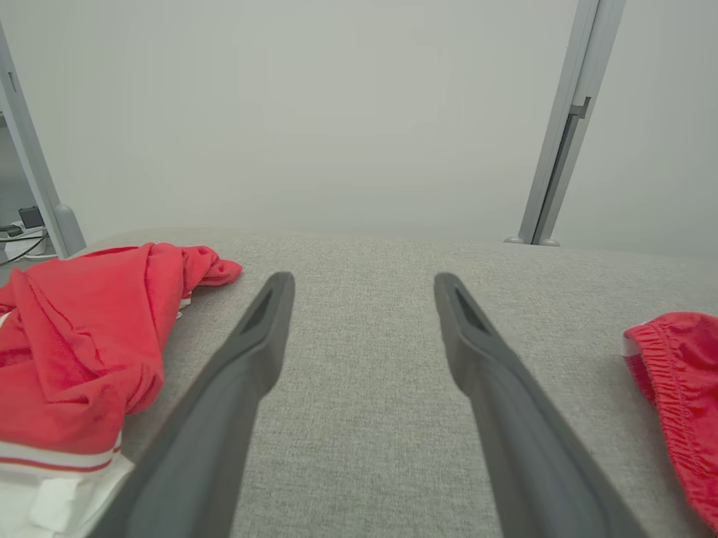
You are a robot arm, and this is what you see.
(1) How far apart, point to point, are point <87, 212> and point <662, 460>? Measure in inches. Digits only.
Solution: 39.4
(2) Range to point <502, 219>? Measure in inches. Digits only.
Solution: 27.3
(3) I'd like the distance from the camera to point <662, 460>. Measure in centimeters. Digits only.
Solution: 18.6
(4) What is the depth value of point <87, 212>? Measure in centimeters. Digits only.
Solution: 80.4
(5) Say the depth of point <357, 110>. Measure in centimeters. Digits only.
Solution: 62.4
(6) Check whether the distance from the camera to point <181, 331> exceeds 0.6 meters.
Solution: no
